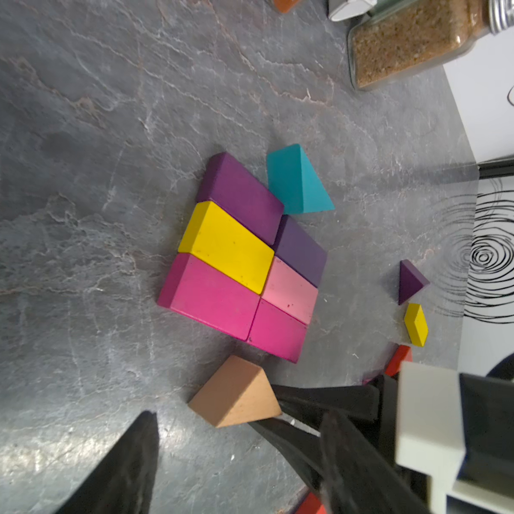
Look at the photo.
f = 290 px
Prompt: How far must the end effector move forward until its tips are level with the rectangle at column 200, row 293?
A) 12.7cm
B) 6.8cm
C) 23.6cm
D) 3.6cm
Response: B)

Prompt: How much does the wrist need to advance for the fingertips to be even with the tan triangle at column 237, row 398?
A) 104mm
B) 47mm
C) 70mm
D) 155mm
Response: B)

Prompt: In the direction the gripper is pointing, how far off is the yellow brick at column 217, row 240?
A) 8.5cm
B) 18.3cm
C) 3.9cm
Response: A)

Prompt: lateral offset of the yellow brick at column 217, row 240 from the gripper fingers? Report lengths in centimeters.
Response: left 1.2cm

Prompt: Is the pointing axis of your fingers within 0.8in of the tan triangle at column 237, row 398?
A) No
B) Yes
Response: A)

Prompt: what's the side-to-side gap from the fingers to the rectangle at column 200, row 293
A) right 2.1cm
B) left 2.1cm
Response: B)

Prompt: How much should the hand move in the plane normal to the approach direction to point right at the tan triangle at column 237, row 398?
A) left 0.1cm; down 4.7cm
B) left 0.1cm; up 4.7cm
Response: A)

